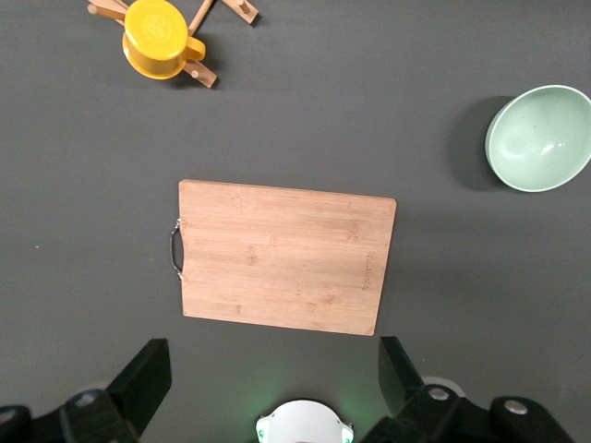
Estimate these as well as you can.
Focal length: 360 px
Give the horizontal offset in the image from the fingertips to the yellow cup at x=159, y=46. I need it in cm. left by 14.7
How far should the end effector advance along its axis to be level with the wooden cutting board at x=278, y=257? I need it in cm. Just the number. 40.7
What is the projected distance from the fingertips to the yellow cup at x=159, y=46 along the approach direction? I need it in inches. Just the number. 10.2
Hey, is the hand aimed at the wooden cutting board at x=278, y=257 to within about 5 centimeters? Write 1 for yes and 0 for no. 1
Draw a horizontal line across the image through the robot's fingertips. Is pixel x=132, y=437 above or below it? below
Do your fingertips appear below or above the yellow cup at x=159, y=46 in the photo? below
